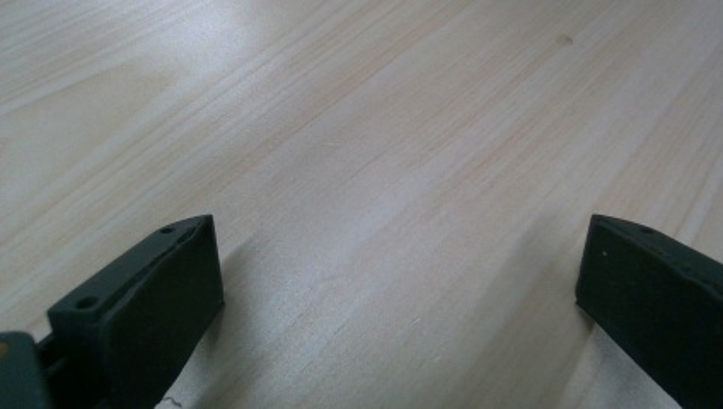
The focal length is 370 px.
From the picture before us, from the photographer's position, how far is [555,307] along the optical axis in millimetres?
96

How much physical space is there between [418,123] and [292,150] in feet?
0.140

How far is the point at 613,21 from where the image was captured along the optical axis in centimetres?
14.6

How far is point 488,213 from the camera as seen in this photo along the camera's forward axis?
0.108m

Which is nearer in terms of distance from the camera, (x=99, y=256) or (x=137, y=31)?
(x=99, y=256)

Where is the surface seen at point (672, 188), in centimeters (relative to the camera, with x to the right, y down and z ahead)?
(9.4, -0.5, 11.1)

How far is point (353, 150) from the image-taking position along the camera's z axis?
0.119 metres

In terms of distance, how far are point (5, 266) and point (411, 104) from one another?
12.9 cm

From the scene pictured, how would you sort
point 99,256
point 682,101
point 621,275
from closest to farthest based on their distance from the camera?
point 621,275 < point 99,256 < point 682,101

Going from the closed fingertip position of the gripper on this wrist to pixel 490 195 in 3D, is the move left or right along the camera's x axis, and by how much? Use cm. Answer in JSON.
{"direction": "right", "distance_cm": 2.9}

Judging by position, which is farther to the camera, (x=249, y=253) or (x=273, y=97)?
(x=273, y=97)

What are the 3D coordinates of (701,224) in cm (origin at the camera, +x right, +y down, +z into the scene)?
(9.8, 0.6, 10.6)

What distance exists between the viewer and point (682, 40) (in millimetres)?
140

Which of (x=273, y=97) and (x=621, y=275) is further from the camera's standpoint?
(x=273, y=97)

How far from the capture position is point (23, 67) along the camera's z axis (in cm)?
13.5

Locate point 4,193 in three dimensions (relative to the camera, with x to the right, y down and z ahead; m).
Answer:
(-0.109, -0.004, 0.112)

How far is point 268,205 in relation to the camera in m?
0.110

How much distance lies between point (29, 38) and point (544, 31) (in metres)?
0.199

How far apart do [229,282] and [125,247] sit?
0.032 meters

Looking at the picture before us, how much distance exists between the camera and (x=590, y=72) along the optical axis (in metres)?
0.133

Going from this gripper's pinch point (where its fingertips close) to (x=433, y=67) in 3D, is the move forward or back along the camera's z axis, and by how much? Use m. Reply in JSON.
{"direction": "forward", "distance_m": 0.022}

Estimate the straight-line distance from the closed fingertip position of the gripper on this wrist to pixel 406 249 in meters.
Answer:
0.012

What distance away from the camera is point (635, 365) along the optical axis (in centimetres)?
8.9

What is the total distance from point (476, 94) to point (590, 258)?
70mm

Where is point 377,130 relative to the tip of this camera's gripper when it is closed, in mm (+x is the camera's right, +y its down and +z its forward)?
(-4, -32, 9)

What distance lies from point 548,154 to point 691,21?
94 millimetres

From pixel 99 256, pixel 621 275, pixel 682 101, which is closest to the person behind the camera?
pixel 621 275
